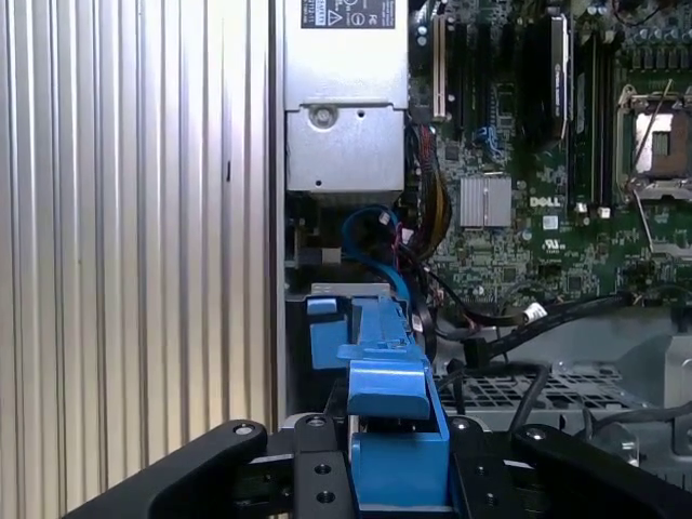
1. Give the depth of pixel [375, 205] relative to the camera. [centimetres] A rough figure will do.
I'd say 28 cm.
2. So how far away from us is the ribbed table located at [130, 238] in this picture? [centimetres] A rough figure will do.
Somewhere near 39 cm.
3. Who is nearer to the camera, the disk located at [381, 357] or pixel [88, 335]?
Going with the disk located at [381, 357].
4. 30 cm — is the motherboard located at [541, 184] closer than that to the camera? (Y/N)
N
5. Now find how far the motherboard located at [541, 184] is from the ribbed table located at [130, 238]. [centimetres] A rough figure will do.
That's roughly 37 cm.
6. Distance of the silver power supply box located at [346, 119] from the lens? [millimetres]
The depth is 227 mm.
